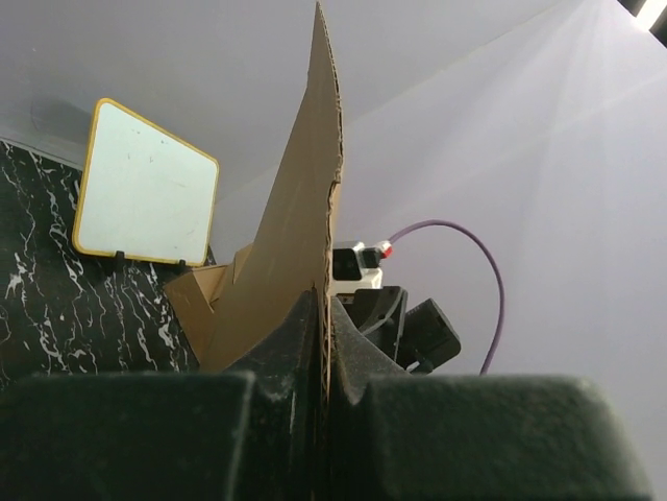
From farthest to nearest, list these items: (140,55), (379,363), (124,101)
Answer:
(124,101), (140,55), (379,363)

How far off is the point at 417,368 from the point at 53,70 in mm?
584

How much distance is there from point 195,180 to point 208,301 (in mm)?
225

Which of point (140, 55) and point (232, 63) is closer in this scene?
point (140, 55)

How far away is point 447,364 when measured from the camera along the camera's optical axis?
0.76 metres

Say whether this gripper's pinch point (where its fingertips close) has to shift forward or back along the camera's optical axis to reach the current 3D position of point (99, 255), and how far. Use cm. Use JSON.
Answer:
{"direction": "forward", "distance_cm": 41.3}

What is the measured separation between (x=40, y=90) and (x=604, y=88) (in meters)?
0.91

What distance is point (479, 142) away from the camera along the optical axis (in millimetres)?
802

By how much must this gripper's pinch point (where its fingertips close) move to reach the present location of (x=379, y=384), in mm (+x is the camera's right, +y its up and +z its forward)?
(6, 8, -116)

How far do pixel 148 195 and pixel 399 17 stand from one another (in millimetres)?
512

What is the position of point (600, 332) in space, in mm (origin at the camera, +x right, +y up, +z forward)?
(461, -133, 678)

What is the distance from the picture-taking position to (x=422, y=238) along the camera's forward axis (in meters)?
0.81

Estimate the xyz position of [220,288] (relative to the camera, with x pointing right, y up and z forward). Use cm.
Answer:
(-18.3, -6.1, 71.1)

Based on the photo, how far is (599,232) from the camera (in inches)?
27.46

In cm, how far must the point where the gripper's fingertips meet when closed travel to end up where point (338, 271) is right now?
32.1

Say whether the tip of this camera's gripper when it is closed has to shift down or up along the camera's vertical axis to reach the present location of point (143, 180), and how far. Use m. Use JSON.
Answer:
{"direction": "up", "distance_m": 0.131}

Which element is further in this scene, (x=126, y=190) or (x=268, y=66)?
(x=268, y=66)

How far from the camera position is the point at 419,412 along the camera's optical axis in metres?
0.03

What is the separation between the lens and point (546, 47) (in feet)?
2.57

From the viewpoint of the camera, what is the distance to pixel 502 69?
809mm

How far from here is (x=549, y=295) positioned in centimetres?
71.4

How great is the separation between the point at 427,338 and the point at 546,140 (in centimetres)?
52.1

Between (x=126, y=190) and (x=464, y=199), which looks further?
(x=464, y=199)

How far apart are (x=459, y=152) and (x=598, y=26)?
33.5cm

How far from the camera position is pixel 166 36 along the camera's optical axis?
1.824 ft

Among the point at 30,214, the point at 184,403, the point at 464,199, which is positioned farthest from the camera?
the point at 464,199

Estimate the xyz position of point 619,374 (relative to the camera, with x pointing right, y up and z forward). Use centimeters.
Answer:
(48.2, -19.8, 66.2)
